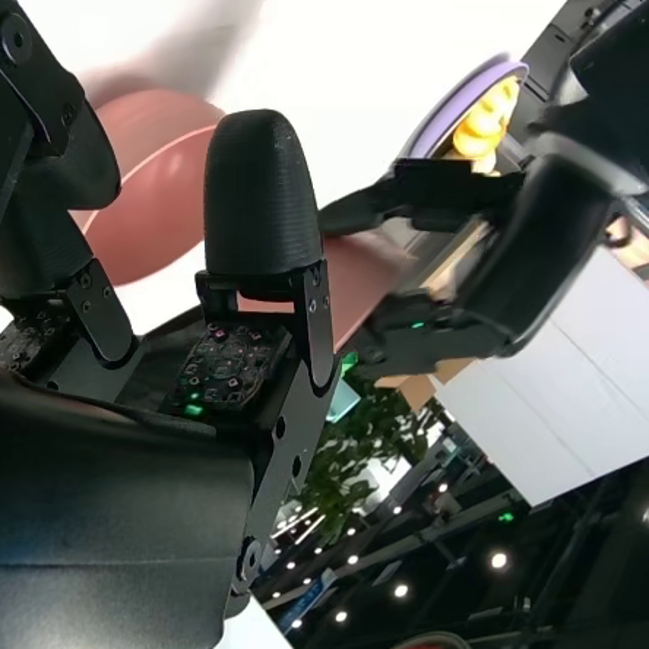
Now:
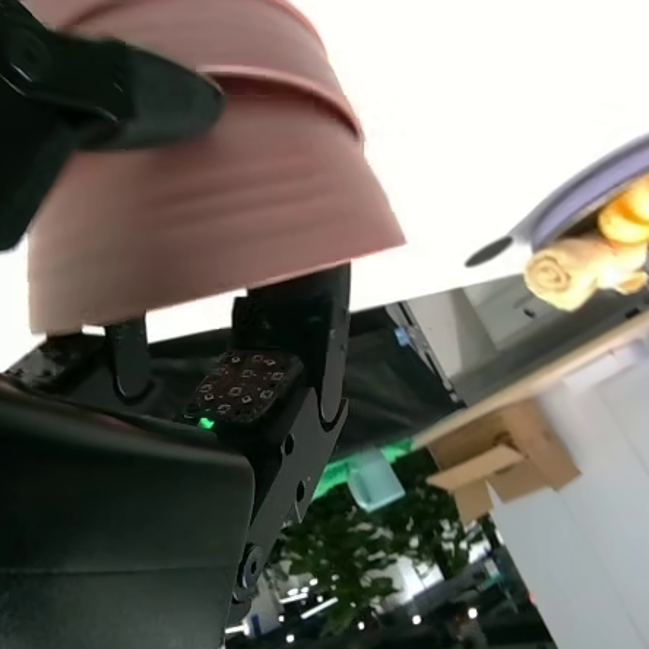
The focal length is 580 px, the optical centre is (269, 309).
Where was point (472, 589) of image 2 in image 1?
[438, 468]
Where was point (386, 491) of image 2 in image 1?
[345, 402]
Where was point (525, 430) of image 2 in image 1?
hidden
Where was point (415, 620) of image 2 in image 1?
[396, 511]
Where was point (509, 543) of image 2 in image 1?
[456, 416]
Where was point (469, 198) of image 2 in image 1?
[353, 154]
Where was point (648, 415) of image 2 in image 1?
hidden
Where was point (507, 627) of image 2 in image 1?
[475, 489]
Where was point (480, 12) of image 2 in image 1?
[332, 43]
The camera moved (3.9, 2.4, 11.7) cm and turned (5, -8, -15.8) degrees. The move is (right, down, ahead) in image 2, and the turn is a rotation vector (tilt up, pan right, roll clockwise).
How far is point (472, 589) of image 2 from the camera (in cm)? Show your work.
Match in image 1: (438, 468)
Lens distortion: small
With the camera's turn undone = (438, 468) rotated by (-5, 8, 15.8) degrees = (474, 588)
Shift in x = 474 - 472 = 2 px, too small to triangulate
Depth: about 409.8 cm
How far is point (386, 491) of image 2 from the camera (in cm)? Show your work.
Match in image 1: (345, 402)
Lens distortion: small
With the camera's turn undone = (345, 402) rotated by (-5, 8, 15.8) degrees = (394, 487)
Shift in x = 394 - 386 = 8 px, too small to triangulate
Depth: about 93.3 cm
